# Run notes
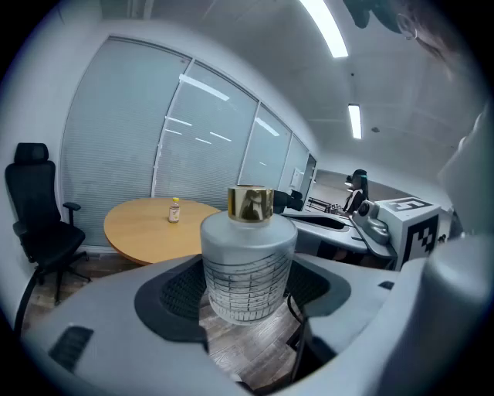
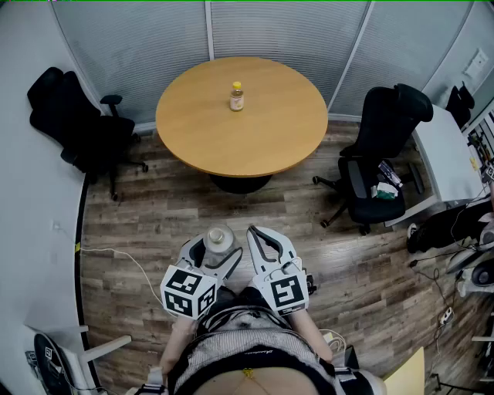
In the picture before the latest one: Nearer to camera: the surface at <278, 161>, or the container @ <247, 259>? container @ <247, 259>
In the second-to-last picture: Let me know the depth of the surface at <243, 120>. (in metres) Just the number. 1.47
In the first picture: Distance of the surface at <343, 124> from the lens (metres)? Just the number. 2.33
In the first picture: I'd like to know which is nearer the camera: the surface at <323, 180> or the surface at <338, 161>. surface at <338, 161>
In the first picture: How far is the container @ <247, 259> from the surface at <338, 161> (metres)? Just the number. 4.50
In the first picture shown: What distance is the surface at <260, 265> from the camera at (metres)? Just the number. 0.06
